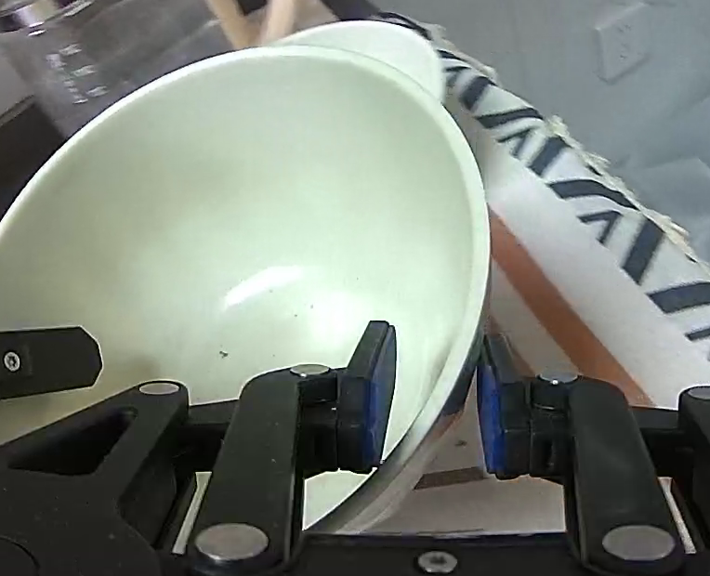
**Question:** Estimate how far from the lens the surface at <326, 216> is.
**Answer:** Approx. 19.7 cm

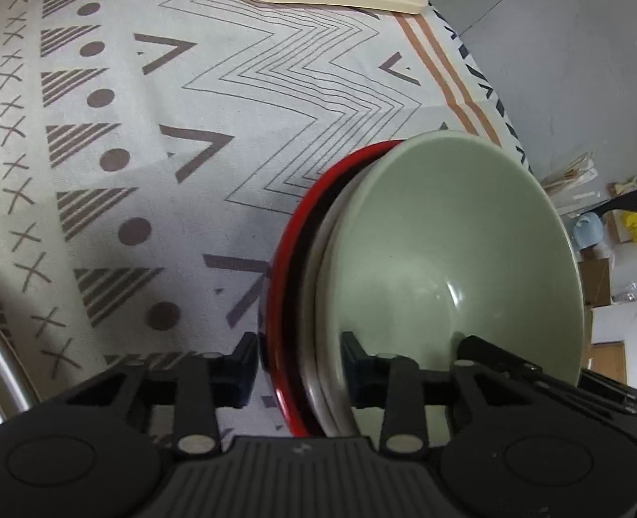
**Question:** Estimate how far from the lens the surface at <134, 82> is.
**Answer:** Approx. 17.6 cm

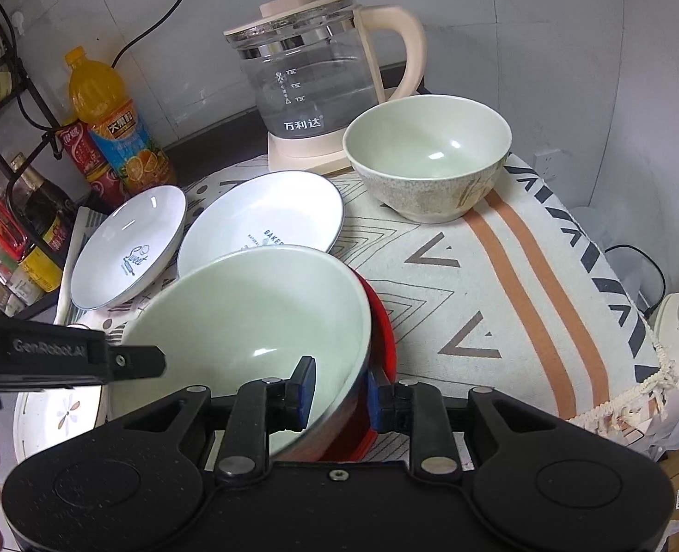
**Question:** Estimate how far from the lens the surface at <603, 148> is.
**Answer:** Approx. 64.5 cm

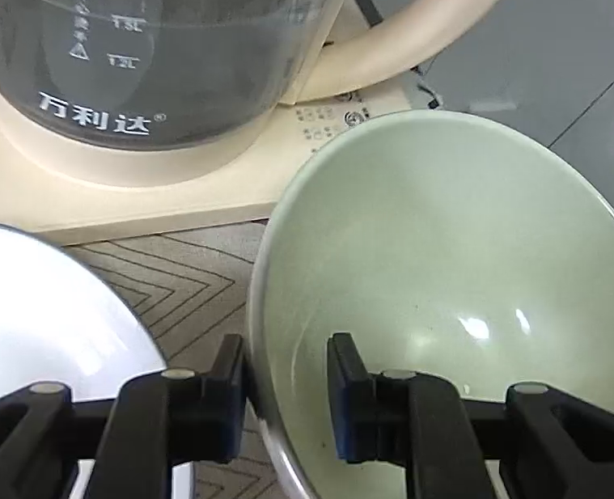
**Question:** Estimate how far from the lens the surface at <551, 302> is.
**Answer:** Approx. 21.0 cm

